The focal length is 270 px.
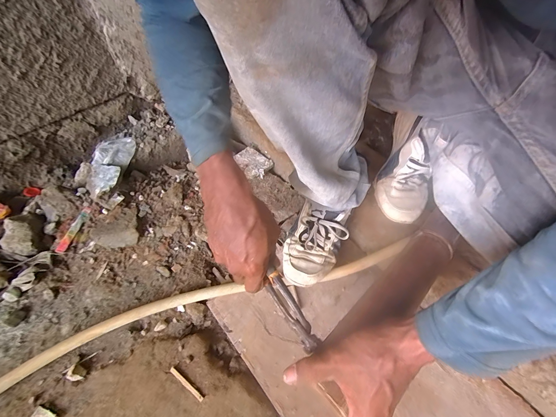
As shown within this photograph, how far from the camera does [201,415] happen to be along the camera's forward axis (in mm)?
380

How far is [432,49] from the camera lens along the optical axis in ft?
0.79

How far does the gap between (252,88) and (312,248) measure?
0.33 m

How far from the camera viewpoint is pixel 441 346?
239mm

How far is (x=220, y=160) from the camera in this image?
0.29 meters

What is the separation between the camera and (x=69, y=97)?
553mm

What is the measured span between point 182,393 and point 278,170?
0.46 meters

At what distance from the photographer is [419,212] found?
19.60 inches

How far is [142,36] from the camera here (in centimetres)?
55.9

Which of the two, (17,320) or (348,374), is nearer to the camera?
(348,374)

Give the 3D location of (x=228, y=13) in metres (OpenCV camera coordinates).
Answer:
(-0.027, -0.109, 0.150)

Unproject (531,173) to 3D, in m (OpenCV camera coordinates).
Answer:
(0.246, -0.034, 0.262)

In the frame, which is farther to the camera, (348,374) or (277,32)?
(348,374)

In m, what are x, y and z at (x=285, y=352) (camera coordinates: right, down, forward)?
(0.013, 0.233, 0.436)

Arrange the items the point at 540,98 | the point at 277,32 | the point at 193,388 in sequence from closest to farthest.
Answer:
the point at 277,32 → the point at 540,98 → the point at 193,388

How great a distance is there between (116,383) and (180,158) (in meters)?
0.49

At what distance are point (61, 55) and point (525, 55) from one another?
691mm

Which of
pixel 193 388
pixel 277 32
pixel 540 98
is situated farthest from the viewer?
pixel 193 388

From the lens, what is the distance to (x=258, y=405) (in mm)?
389

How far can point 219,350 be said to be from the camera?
1.452ft

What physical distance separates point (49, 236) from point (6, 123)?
0.747 feet

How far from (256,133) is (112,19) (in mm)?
344

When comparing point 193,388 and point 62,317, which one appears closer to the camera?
point 193,388
